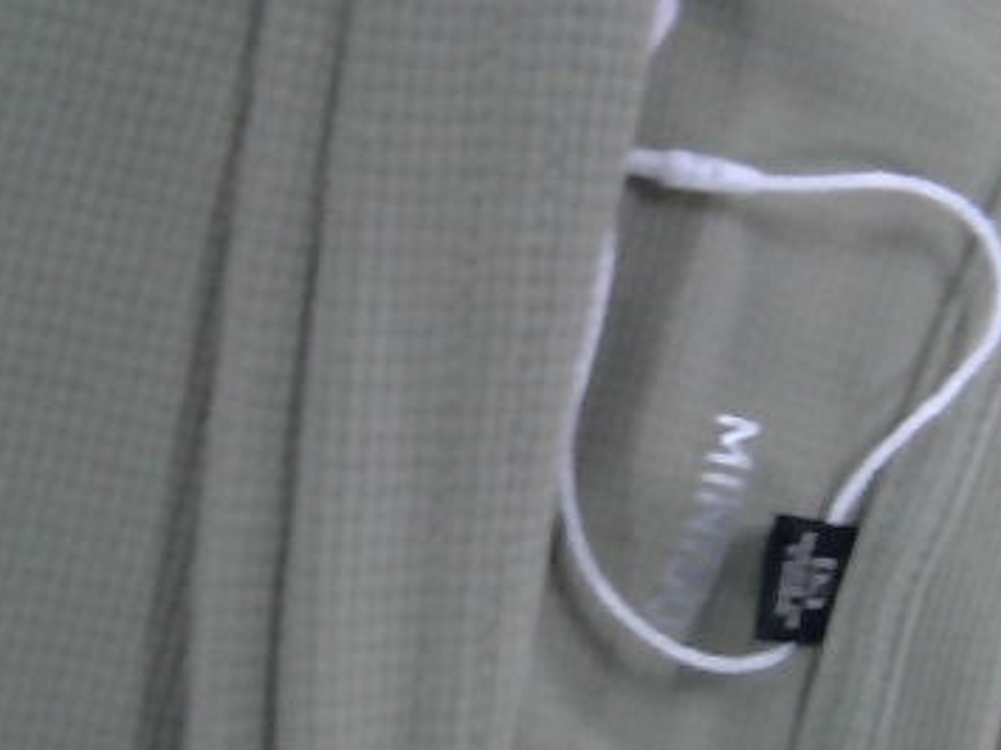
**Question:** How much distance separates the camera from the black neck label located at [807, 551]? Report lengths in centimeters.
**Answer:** 15.0 cm

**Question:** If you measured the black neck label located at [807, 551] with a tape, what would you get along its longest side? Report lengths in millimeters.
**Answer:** 14 mm

